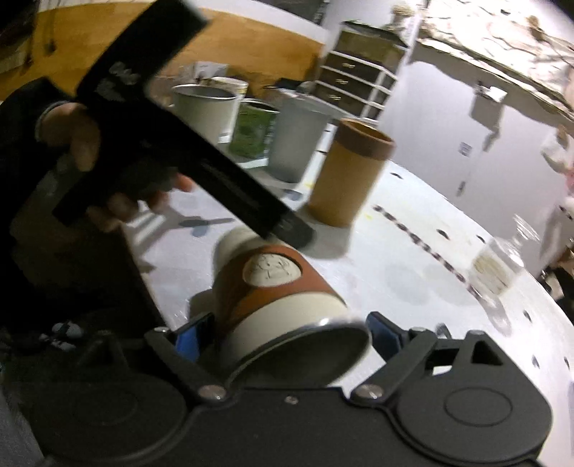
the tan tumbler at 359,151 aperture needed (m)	0.064
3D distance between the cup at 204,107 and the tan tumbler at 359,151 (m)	0.182
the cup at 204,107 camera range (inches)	10.4
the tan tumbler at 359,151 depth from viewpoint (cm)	26.9
